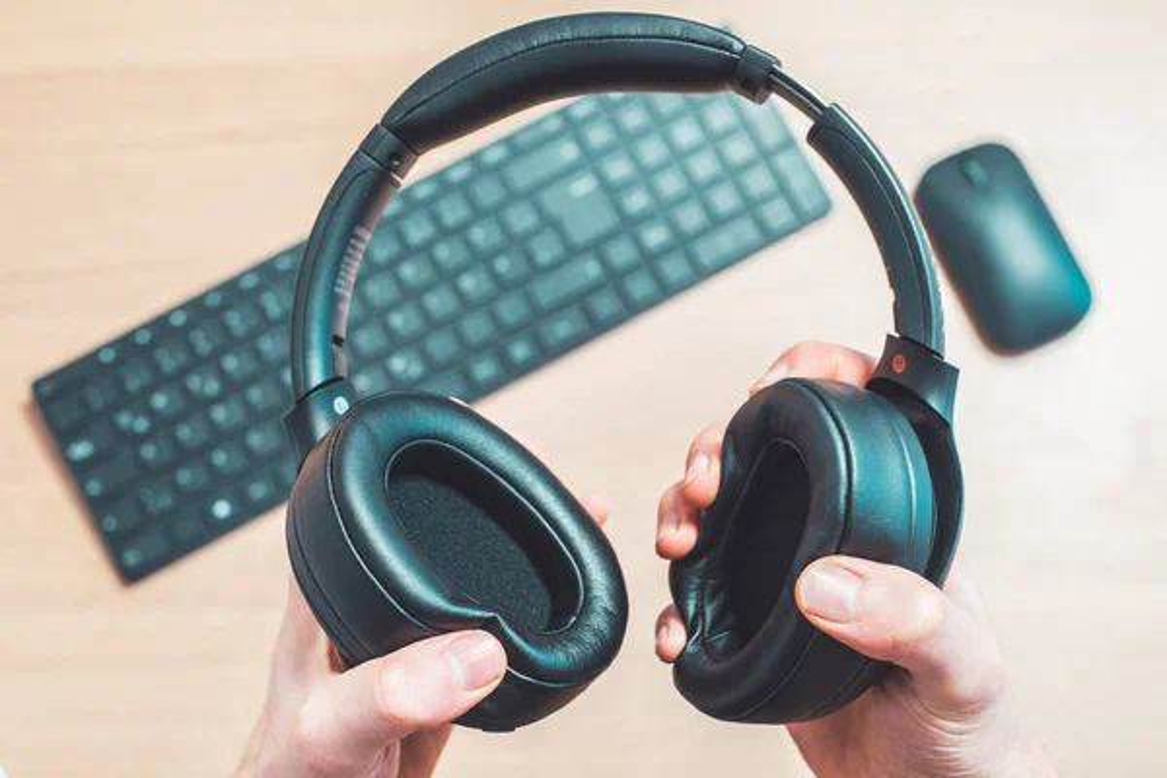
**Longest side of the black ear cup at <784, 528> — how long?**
10.6 centimeters

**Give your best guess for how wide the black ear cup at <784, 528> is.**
6.6 centimeters

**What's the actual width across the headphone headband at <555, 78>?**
17.1 centimeters

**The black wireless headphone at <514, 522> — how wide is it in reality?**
21.9 centimeters

